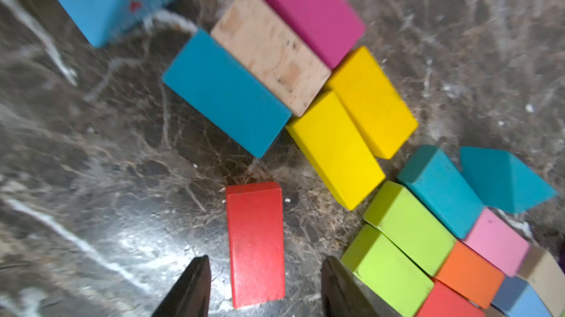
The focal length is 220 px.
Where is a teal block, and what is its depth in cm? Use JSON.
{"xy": [430, 176], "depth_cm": 14.3}
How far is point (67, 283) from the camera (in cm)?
11.5
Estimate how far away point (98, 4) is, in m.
0.094
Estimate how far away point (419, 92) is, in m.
0.153
